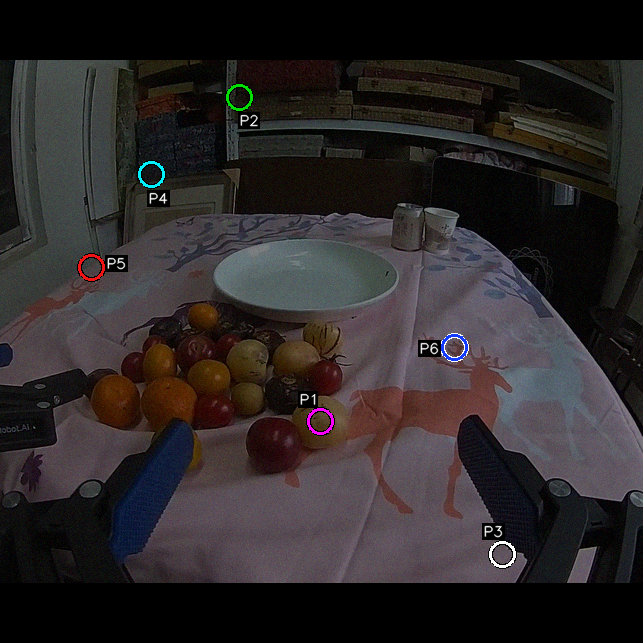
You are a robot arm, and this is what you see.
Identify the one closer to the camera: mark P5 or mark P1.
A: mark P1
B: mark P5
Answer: A
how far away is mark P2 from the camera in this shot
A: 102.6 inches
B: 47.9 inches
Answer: B
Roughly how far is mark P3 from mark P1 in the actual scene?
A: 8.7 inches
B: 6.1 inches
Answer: B
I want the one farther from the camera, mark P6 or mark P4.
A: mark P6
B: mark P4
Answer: B
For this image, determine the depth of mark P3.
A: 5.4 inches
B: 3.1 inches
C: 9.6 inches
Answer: A
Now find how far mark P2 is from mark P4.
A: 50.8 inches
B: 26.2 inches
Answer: B
